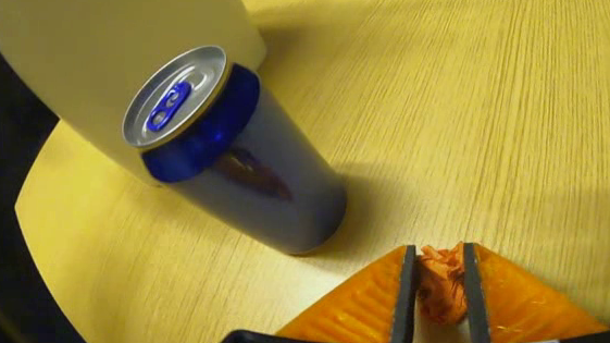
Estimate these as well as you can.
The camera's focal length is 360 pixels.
[request] Of the two, the point at 464,186 and the point at 458,316, which is closest to the camera?
[reply] point at 458,316
[request] Find the distance between the point at 266,43 and the camera. Report lengths in cm. No need to be exact. Number only.
[reply] 34
[request] does the point at 169,166 sit closer to the lens than the point at 184,236 does
[reply] Yes.
[request] Let me check the distance from the point at 389,12 to the point at 458,316. Report lengths in cm. No need to be exact. Number only.
[reply] 28
[request] what depth is the point at 385,45 at
Report lengths in cm. No need to be exact. Number only.
[reply] 25
[request] From the camera, how far is the point at 389,12? Report lengths in cm. No need to be exact. Number only.
[reply] 28
